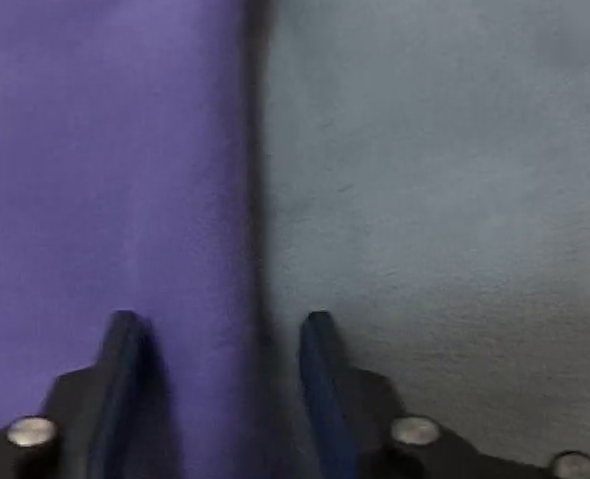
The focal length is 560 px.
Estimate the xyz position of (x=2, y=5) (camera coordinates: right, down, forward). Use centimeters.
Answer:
(-11.0, -8.8, 17.5)

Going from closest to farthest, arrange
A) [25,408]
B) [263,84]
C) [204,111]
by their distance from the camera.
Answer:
1. [25,408]
2. [204,111]
3. [263,84]

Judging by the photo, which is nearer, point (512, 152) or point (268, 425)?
point (268, 425)

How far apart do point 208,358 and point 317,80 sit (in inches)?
3.45

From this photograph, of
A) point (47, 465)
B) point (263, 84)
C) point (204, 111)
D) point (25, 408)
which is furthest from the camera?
point (263, 84)

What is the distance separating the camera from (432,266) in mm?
132

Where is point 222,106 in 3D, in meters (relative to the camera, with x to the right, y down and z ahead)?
(-0.018, -0.034, 0.138)

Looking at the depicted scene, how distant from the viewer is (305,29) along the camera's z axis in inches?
6.48

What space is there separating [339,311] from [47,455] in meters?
0.077

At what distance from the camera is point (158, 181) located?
0.135 metres

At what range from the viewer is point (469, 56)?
0.153m

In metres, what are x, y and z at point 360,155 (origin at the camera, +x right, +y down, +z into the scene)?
(0.018, -0.022, 0.147)

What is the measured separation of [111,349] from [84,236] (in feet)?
0.146

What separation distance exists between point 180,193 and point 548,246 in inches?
3.66

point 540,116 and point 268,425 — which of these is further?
point 540,116

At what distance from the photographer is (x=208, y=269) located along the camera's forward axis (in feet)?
0.400

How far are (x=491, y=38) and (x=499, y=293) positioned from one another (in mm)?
79

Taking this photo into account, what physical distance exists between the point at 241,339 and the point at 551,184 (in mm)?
89

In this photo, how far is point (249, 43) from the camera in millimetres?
166

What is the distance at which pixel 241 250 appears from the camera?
12.6cm

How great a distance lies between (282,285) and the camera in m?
0.136

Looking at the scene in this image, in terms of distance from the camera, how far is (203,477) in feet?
0.348

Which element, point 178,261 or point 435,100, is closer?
point 178,261
